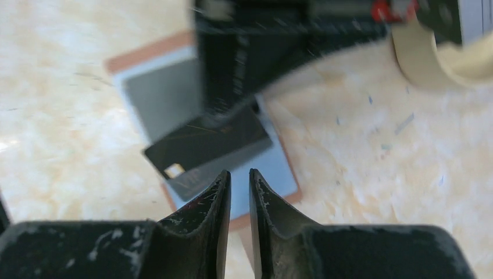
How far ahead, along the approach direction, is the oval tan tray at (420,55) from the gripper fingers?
around 3.4 inches
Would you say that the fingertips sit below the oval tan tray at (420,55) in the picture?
yes
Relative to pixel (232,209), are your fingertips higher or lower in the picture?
higher
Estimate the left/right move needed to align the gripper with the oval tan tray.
right by 5.2 inches
